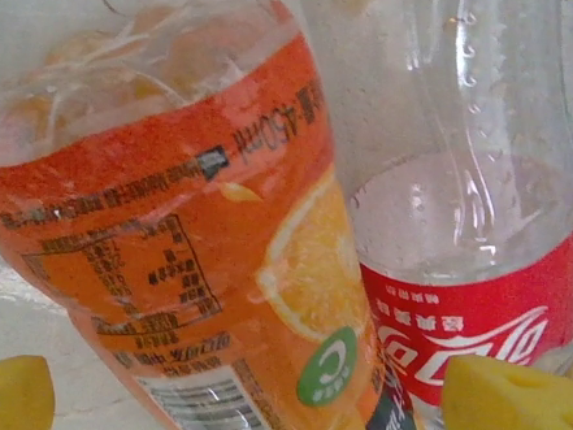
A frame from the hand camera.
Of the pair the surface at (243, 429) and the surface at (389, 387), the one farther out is the surface at (389, 387).
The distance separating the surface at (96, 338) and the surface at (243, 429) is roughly 33 mm.
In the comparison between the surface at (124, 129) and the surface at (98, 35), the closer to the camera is the surface at (124, 129).
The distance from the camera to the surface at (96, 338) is 84 mm.
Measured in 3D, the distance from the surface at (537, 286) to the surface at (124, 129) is 109 mm.
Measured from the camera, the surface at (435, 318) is 131 mm away.
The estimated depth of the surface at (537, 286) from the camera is 130 mm.
